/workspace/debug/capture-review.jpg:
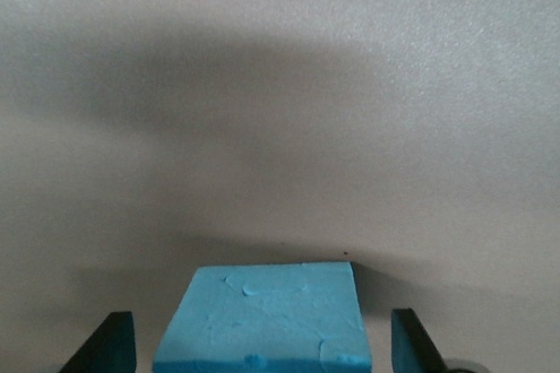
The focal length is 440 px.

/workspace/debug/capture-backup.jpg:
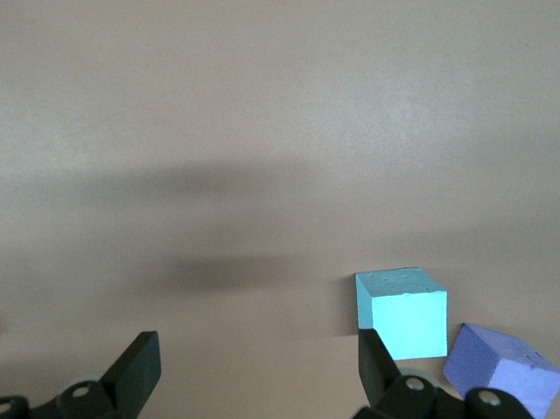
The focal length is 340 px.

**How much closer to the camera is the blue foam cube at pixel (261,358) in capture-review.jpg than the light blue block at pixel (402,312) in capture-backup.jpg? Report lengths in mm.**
163 mm

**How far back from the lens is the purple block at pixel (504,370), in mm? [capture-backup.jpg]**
288 mm

